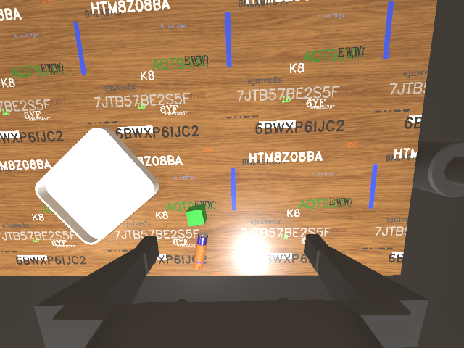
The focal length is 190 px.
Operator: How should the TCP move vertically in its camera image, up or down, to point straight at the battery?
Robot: down
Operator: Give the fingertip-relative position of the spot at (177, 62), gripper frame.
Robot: 8 centimetres left, 18 centimetres up, 22 centimetres forward
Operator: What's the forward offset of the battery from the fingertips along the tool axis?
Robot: 19 centimetres
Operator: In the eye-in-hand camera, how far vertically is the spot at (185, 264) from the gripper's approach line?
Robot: 17 centimetres down
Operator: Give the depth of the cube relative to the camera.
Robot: 32 centimetres
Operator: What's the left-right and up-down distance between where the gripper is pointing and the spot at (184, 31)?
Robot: 7 centimetres left, 23 centimetres up
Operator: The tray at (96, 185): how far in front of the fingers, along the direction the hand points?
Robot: 22 centimetres
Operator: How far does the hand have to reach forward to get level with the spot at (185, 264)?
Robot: 21 centimetres
